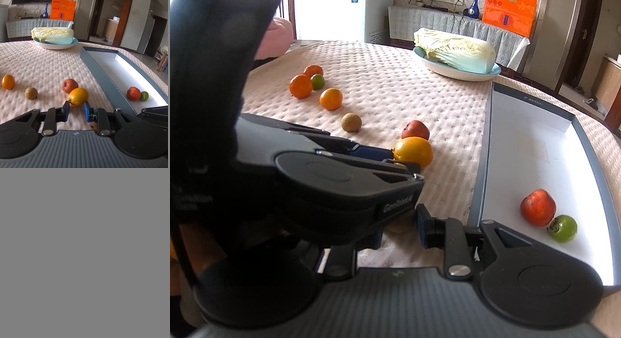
- Find how much deeper the point at column 36, row 59 is than the yellow-orange fruit located at column 78, row 96 in this image. Measure in cm. A rough figure will do. Answer in a sentence.
- The point at column 36, row 59 sits deeper in the scene than the yellow-orange fruit located at column 78, row 96, by 13 centimeters.
- What's the camera depth reading for the point at column 78, row 105, in cm? A rough figure will do. Answer in a sentence.
- The distance between the lens and the point at column 78, row 105 is 15 centimeters.
- Please identify which of the grey tray located at column 104, row 79 and the point at column 20, row 35 is nearest the camera. Answer in a sentence.
- In the comparison between the grey tray located at column 104, row 79 and the point at column 20, row 35, the closer to the camera is the grey tray located at column 104, row 79.
- Which one is deeper in the image, the point at column 103, row 43 or the point at column 55, row 8? Answer in a sentence.
- Between the point at column 55, row 8 and the point at column 103, row 43, the more distant from the lens is the point at column 103, row 43.
